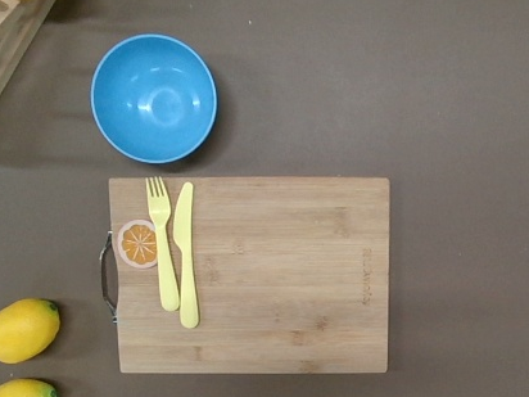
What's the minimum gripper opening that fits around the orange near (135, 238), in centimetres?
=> About 4.5 centimetres
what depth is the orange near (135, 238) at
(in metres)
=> About 0.582 metres
